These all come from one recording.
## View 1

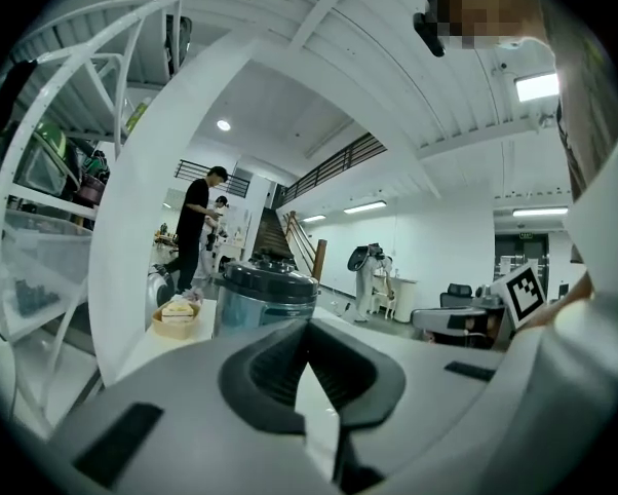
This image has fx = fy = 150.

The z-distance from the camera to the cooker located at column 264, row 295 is 0.27 metres.
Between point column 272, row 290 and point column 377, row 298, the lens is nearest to point column 272, row 290.
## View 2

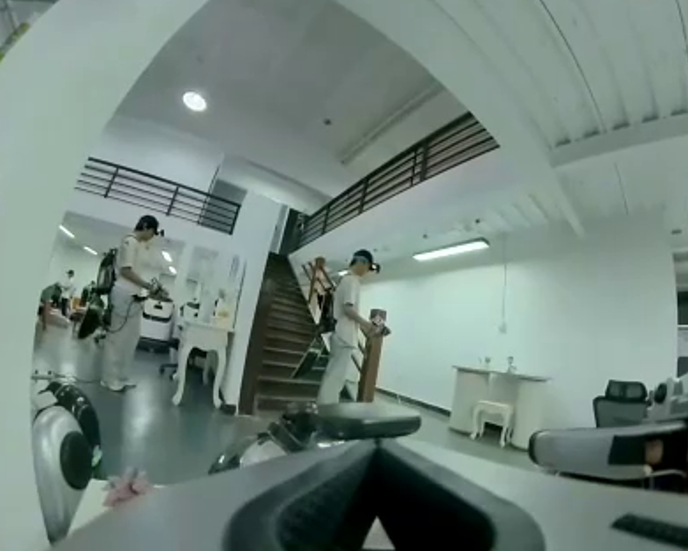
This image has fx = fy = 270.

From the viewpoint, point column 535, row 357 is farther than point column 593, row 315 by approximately 0.40 metres.
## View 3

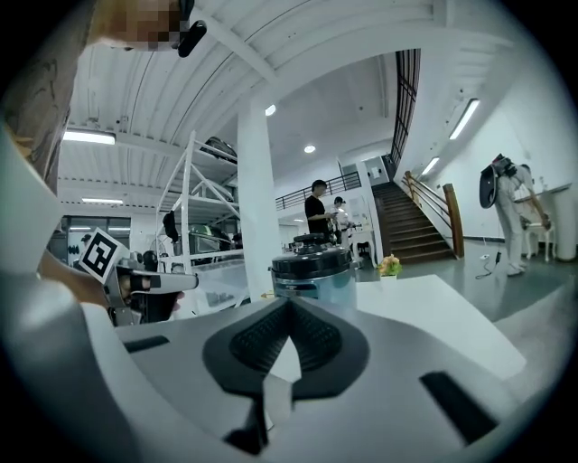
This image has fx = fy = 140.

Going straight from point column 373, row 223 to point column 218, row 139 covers 2.65 metres.
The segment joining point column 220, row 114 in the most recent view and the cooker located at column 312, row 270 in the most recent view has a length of 2.33 metres.
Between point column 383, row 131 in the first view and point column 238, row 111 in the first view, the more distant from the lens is point column 238, row 111 in the first view.
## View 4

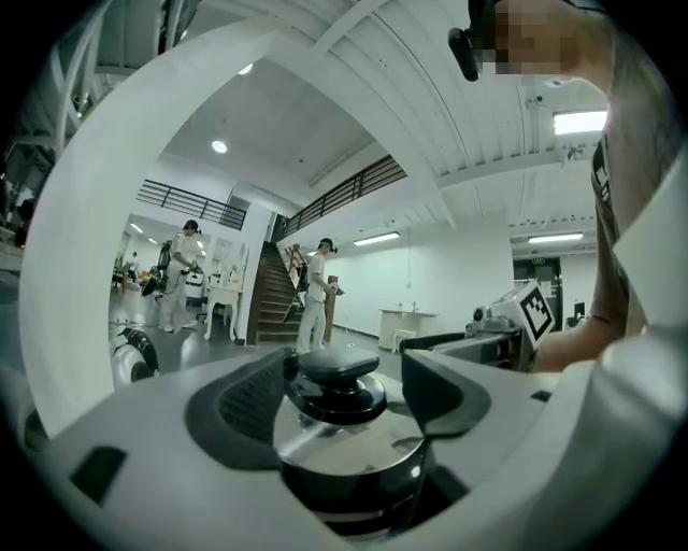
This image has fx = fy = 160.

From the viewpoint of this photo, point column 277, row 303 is 3.14 metres away.
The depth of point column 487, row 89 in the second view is 1.32 metres.
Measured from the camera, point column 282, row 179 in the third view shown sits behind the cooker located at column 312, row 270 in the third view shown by 7.74 metres.
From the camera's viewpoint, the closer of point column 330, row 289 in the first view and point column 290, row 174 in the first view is point column 330, row 289 in the first view.
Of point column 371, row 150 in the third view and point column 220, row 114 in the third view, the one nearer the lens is point column 220, row 114 in the third view.
